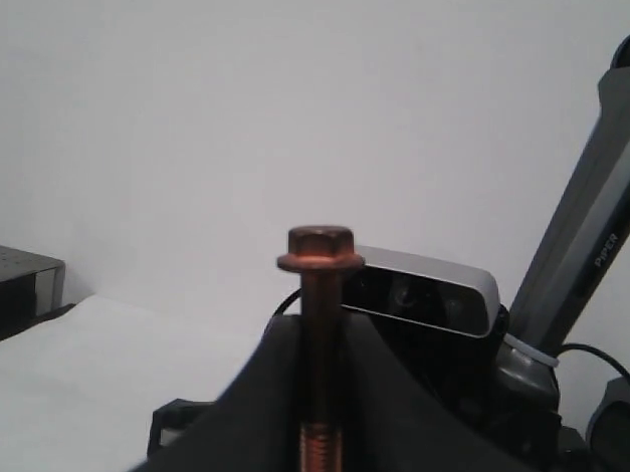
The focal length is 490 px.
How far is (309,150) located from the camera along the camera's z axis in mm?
694

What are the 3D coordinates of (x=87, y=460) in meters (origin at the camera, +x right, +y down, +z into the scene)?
(-0.195, 0.193, 0.438)

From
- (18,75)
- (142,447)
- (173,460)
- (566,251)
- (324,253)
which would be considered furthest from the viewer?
(18,75)

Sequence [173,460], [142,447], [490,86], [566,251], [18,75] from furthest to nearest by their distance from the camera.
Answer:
[18,75]
[490,86]
[142,447]
[566,251]
[173,460]

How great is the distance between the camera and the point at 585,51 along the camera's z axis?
2.034 ft

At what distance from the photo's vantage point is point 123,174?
0.741m

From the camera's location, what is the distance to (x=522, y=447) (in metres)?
0.268

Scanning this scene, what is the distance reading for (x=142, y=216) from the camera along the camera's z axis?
0.747 m

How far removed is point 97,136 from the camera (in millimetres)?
736

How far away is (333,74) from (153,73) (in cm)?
25.9

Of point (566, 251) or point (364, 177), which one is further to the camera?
point (364, 177)

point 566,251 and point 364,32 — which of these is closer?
point 566,251

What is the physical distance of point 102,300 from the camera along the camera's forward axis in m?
0.769

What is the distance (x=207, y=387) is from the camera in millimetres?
589

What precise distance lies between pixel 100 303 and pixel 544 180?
654 mm

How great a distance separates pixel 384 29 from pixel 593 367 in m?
0.521

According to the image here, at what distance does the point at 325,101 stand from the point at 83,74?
1.174ft

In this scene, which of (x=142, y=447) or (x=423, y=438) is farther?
(x=142, y=447)

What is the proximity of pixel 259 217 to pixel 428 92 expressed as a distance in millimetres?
291

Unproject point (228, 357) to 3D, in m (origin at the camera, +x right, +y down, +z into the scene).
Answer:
(-0.115, 0.161, 0.671)

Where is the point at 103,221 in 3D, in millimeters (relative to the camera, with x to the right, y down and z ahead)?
(-321, -23, 759)

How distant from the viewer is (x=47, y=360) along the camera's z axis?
0.585 m

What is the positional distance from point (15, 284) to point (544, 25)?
0.774 metres
